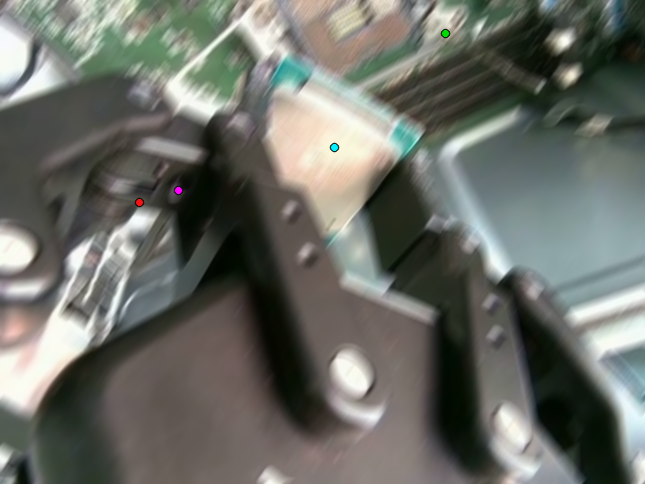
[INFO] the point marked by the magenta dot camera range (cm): 10.0
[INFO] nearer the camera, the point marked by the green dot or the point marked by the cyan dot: point marked by the cyan dot
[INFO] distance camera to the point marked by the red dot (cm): 9.8
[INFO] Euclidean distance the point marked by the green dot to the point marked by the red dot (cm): 20.5
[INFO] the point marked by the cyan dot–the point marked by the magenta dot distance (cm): 4.4
